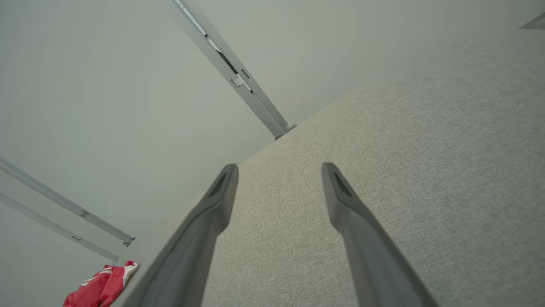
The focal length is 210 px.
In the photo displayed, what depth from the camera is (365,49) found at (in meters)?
0.673

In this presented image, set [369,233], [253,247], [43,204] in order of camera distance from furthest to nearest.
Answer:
[43,204]
[253,247]
[369,233]

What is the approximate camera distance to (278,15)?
0.619 m

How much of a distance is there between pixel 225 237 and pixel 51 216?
3.469ft

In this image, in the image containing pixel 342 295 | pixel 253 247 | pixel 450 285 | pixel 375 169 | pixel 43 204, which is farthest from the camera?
pixel 43 204

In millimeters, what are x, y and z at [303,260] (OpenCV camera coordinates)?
(34, 114, 218)

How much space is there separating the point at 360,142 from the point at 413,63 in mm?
201

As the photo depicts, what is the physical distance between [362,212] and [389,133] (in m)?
0.232

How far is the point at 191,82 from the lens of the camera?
2.317 feet

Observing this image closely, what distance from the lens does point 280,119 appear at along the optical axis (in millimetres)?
799

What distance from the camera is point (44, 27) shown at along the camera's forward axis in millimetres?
582

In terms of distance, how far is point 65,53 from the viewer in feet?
2.055

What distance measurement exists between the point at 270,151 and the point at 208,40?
43.5 centimetres

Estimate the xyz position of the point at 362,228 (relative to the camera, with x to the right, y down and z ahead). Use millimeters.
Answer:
(31, 26, 71)

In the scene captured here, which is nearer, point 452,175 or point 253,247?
point 452,175

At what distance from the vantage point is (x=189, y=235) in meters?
0.067

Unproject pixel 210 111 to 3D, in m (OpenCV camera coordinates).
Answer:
(-0.220, -0.151, 0.764)

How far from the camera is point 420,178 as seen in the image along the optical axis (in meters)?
0.202

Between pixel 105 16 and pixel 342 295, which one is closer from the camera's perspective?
pixel 342 295

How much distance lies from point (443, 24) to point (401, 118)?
629 mm

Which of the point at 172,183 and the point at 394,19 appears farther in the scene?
the point at 172,183

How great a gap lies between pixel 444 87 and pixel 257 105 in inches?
22.60

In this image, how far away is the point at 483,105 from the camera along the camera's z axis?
21.5 cm
